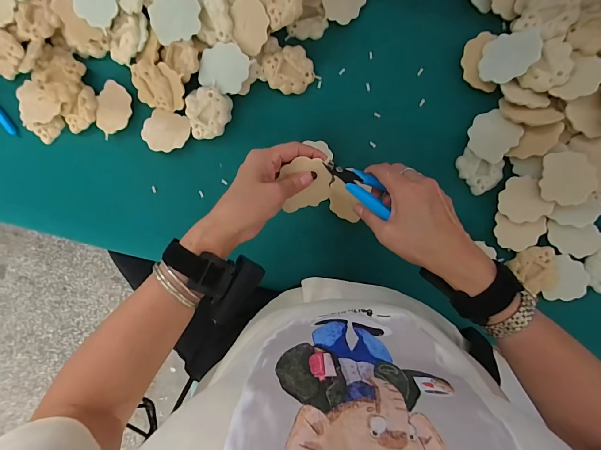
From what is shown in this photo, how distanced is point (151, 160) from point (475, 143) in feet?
1.40

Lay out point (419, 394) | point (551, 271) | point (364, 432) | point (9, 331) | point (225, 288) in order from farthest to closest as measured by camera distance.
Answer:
point (9, 331)
point (551, 271)
point (225, 288)
point (419, 394)
point (364, 432)

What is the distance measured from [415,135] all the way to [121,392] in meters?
0.43

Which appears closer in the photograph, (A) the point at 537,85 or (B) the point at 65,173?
(A) the point at 537,85

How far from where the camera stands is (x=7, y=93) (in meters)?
0.47

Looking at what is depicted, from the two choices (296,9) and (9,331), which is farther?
(9,331)

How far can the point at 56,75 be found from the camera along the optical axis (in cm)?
44.2

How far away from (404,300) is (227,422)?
0.28 meters

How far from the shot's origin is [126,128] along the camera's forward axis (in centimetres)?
45.7

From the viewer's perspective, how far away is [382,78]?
439 millimetres

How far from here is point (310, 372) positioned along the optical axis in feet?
0.65

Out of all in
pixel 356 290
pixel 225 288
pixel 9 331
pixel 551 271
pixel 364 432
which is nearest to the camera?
pixel 364 432

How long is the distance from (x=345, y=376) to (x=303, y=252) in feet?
0.92

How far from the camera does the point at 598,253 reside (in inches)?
16.49

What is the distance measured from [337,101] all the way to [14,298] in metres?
1.49

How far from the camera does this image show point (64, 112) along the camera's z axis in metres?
0.46

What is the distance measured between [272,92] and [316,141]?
0.294 feet

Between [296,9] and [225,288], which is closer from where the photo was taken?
[225,288]

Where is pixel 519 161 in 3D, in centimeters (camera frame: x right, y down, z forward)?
(27.3, -7.9, 42.0)

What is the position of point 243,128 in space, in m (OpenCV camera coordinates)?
(-0.076, -0.130, 0.452)

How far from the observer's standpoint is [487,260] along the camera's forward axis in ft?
0.98

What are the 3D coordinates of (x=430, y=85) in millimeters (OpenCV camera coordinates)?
(166, -179, 433)

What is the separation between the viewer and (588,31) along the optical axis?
38.5 centimetres
